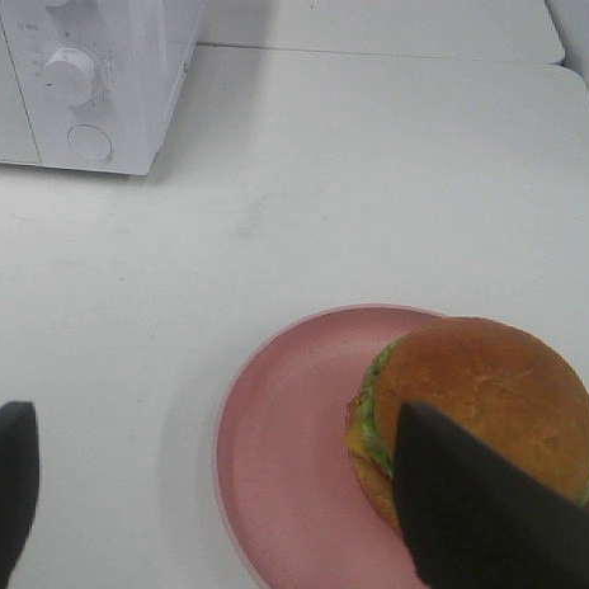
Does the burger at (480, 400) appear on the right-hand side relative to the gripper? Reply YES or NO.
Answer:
YES
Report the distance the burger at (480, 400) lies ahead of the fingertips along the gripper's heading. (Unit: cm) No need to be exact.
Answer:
Approximately 15 cm
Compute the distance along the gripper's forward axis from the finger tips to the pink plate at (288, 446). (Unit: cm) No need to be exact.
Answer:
Approximately 21 cm
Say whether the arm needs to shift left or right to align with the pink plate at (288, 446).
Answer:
Right
